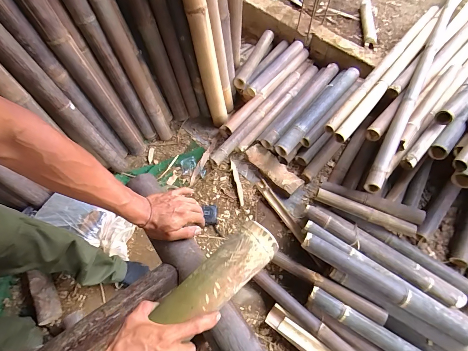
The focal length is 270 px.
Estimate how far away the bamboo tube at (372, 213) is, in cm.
106.9
